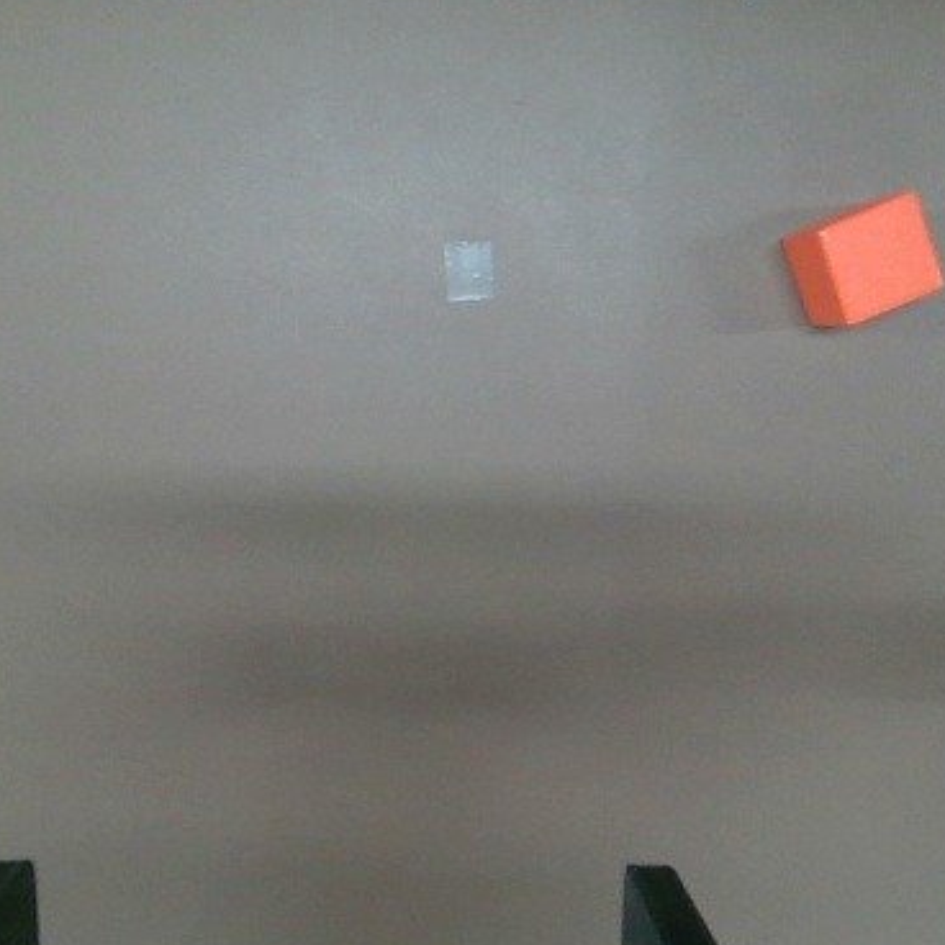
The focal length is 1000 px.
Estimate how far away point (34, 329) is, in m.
0.525
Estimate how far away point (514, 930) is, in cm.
59.2
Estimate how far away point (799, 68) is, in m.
0.489
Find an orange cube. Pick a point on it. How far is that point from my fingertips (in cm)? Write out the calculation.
Where the fingertips would meet: at (333, 888), depth ≈ 16.4 cm
Orange cube: at (864, 263), depth ≈ 47.4 cm
Forward = object depth - fingertip depth = 47.4 - 16.4 = 31.0 cm
Right of the fingertips ≈ 23.5 cm
Down from the fingertips ≈ -18.1 cm
Total distance = √(forward² + right² + down²) = √(31.0² + 23.5² + (-18.1)²) = 42.9 cm
